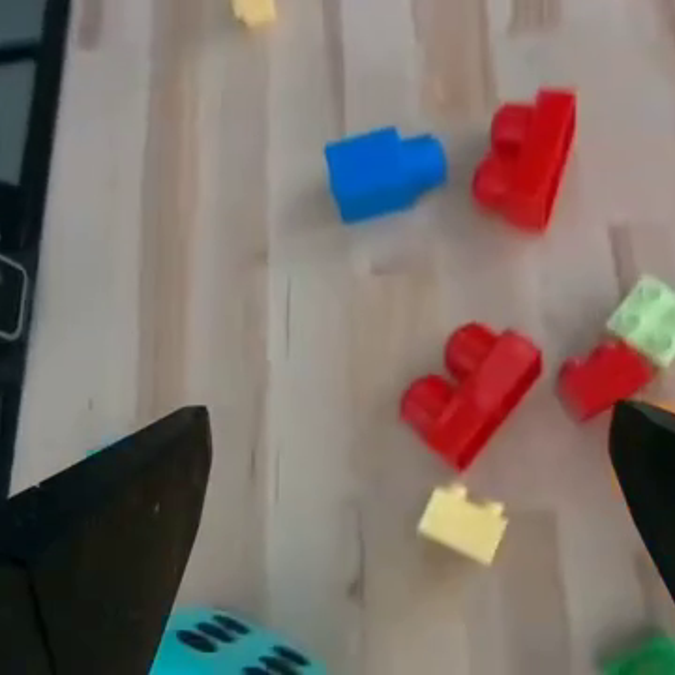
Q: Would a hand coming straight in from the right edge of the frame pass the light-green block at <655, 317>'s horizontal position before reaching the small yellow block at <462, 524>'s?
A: yes
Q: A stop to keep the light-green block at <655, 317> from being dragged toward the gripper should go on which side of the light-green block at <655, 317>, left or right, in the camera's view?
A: left
